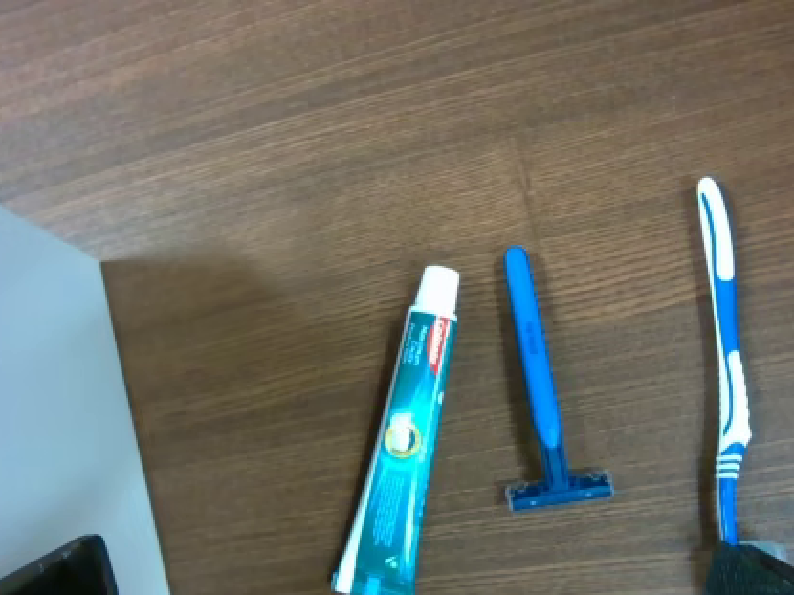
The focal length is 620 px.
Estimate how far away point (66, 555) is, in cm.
8.3
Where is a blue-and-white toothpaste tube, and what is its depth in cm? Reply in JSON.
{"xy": [377, 567], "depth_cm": 25.6}
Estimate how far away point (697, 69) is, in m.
0.296
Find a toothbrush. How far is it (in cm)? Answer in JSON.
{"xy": [712, 213], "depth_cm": 26.6}
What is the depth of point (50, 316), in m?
0.272
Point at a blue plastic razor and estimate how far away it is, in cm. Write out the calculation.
Location: (565, 488)
Opposite edges: (523, 249), (561, 503)
Span in pixels = sqrt((561 - 523)^2 + (503 - 249)^2) = 257 px
True span: about 11.0 cm
Distance from the camera = focal length * true span / span in pixels = 620 * 11.0 / 257 = 26.5 cm
